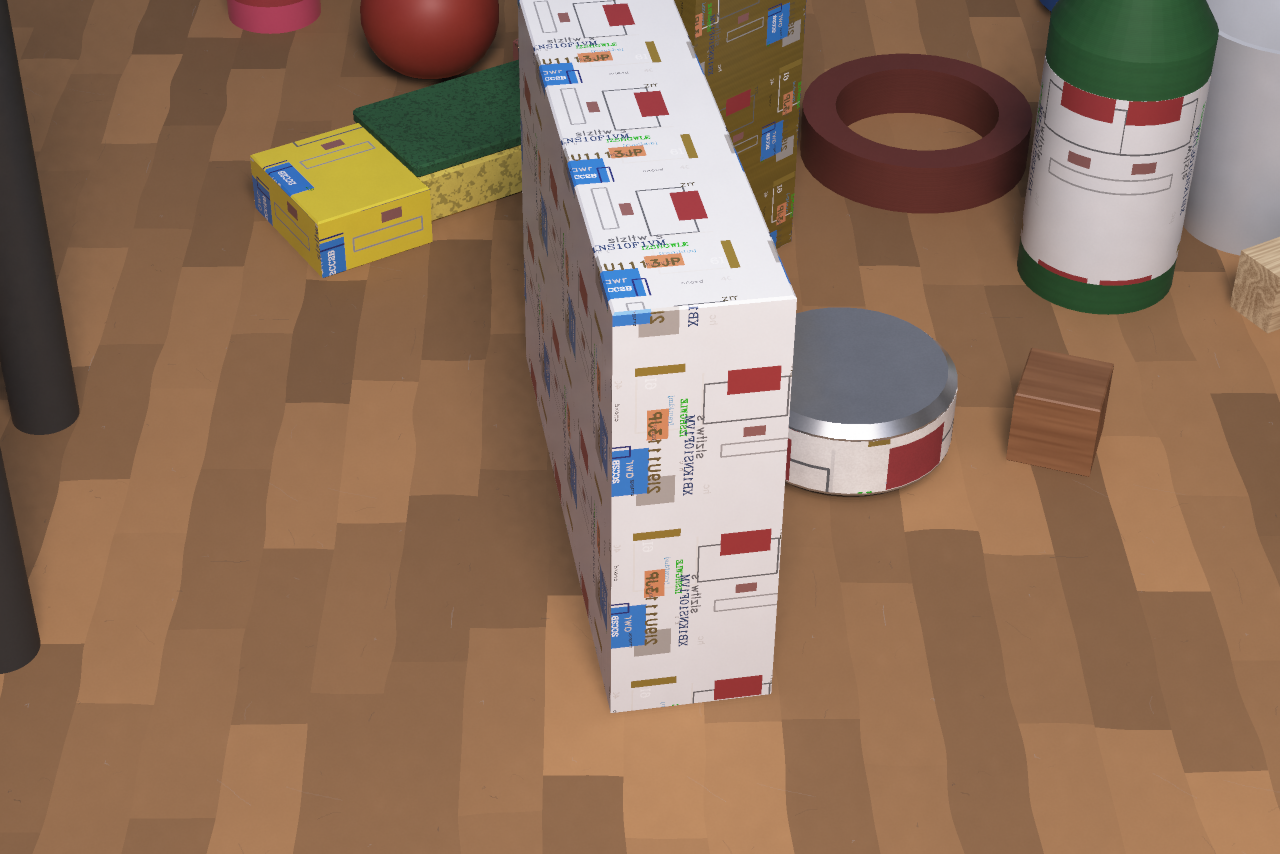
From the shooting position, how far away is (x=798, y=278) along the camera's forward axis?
38.64 inches

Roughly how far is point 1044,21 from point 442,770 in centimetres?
60.2

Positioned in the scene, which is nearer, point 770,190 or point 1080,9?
point 1080,9

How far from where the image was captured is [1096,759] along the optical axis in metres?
0.756

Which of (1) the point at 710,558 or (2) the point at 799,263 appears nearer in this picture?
(1) the point at 710,558

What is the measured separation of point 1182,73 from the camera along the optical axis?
895mm

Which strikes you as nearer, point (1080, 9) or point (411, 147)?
point (1080, 9)

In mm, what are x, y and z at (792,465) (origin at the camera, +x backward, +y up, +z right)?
(-857, -15, 58)

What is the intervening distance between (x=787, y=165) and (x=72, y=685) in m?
0.384

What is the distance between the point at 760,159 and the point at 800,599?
8.94 inches

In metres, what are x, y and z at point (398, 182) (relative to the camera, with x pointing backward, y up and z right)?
(-0.985, 0.107, -0.106)

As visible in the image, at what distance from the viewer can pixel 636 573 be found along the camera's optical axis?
0.732 m

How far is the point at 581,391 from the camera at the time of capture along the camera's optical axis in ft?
2.493

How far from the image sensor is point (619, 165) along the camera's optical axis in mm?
734

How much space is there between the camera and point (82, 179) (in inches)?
40.91

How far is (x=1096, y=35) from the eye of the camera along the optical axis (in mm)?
893

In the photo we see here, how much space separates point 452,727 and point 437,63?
16.87 inches
